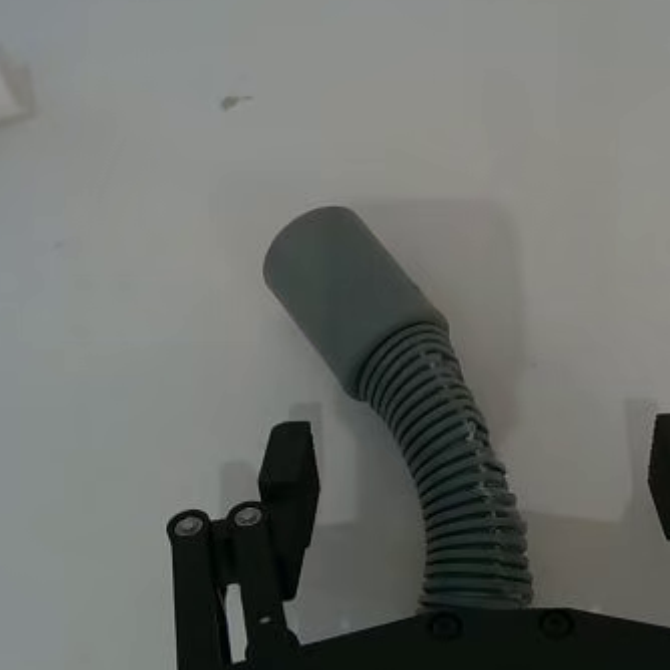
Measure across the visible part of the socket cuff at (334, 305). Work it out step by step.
Real size ~ 2.6 cm
Edge pixels: (302, 332), (392, 258)
Size in pixels = sqrt((392 - 302)**2 + (332 - 258)**2) = 117 px
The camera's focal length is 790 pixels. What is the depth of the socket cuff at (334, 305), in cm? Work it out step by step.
Distance = focal length * real size / size in pixels = 790 * 2.6 / 117 = 17.6 cm
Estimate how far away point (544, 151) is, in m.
0.21
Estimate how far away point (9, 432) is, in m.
0.19
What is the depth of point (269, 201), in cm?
21.1
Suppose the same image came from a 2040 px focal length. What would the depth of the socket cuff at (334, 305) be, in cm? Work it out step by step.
Distance = focal length * real size / size in pixels = 2040 * 2.6 / 117 = 45.3 cm
